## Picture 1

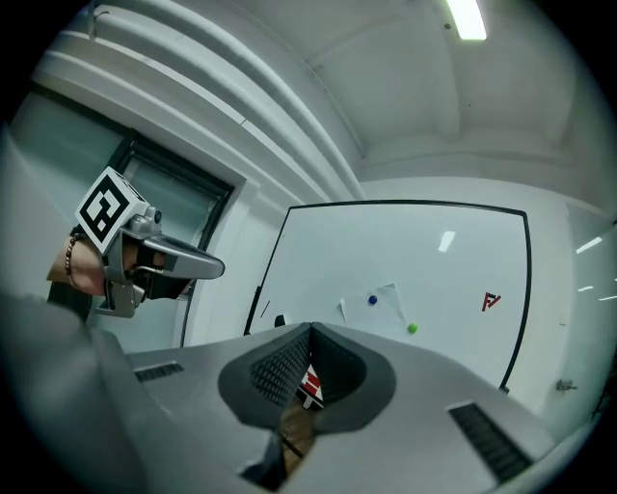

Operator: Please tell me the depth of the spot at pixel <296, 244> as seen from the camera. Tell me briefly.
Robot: Roughly 82cm.
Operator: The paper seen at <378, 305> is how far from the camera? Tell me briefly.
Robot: Maybe 47cm.
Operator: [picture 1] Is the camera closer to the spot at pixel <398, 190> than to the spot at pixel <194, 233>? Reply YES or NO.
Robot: NO
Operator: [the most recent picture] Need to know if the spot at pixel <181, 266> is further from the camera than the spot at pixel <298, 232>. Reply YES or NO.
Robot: NO
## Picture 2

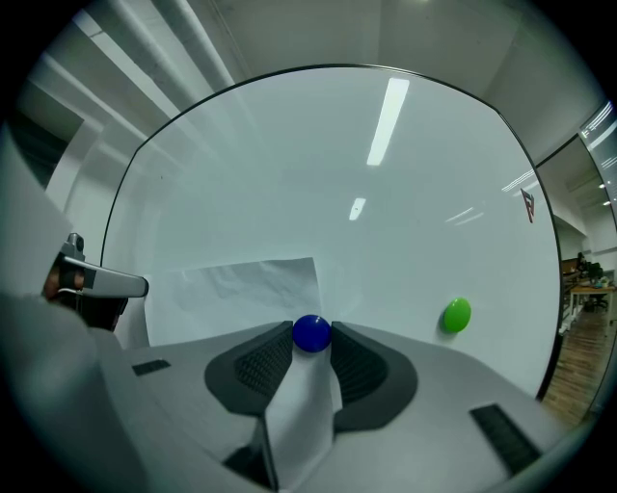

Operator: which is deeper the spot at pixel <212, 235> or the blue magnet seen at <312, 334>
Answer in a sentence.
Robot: I think the spot at pixel <212, 235>.
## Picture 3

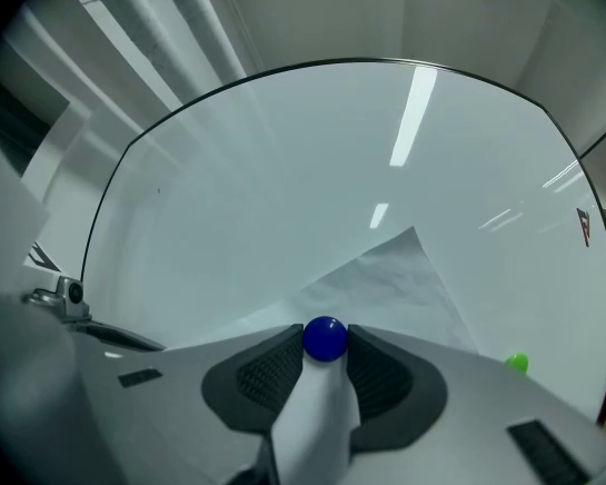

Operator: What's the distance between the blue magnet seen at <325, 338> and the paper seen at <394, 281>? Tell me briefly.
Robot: Somewhere around 6cm.
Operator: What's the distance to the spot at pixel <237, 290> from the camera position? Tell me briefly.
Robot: About 13cm.
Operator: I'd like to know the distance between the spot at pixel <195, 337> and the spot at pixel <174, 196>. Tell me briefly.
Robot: Approximately 17cm.
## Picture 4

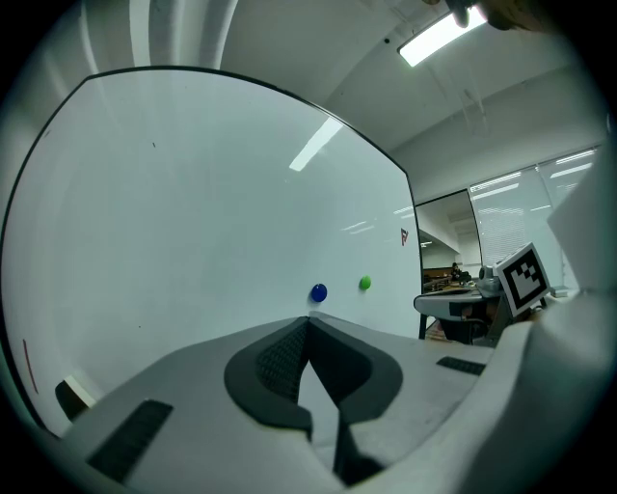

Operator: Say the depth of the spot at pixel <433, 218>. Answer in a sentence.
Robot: It's roughly 243cm from the lens.
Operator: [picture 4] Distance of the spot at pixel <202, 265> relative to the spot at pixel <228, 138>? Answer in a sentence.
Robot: I get 20cm.
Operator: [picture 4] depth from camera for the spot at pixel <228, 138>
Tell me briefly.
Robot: 18cm or so.
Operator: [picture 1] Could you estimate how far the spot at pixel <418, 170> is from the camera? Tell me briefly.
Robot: Estimated at 129cm.
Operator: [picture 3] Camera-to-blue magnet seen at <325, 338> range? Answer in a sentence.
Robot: The blue magnet seen at <325, 338> sits about 10cm away.
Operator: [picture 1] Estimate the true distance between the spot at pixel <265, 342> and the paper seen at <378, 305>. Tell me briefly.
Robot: Approximately 50cm.
